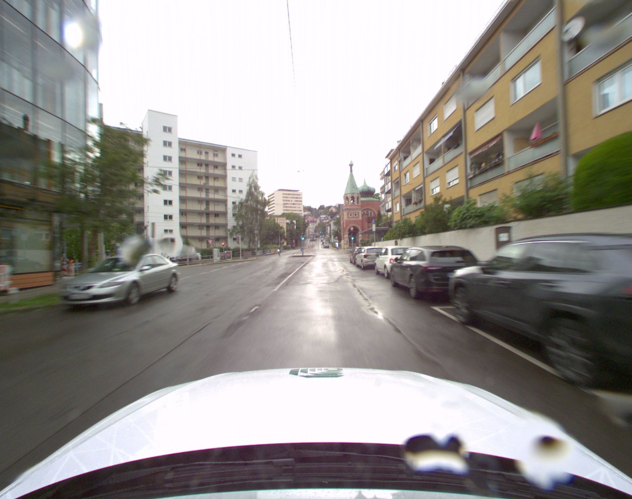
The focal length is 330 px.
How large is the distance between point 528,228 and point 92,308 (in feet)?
46.2

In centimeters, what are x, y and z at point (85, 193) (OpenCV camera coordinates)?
(-788, -189, 1096)

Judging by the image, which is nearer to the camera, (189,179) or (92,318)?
(92,318)

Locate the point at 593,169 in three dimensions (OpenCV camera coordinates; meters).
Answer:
(7.90, -2.26, 9.39)

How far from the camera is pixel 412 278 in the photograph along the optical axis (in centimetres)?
967

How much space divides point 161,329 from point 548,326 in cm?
673

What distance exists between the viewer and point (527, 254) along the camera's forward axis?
4.69 metres

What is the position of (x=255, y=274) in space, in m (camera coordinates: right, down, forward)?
(-3.78, 1.49, 20.06)

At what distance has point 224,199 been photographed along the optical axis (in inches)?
2883

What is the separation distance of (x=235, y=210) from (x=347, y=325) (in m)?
71.2

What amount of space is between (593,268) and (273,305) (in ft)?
23.3

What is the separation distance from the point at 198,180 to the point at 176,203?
12110 millimetres

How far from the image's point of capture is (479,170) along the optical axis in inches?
839

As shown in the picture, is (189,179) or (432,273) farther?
(189,179)

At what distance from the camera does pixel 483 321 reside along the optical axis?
561 centimetres

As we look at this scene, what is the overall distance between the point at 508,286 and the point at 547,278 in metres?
0.49

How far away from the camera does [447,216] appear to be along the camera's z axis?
1943 cm

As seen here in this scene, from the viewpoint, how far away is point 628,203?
8.60 metres

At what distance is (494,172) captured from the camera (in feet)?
65.4

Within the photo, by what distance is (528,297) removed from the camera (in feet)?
14.2

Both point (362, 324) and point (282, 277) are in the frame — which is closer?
point (362, 324)

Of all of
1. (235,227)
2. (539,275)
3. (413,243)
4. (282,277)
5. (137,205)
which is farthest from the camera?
(235,227)

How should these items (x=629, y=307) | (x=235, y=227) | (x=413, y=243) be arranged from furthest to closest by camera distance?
(x=235, y=227)
(x=413, y=243)
(x=629, y=307)
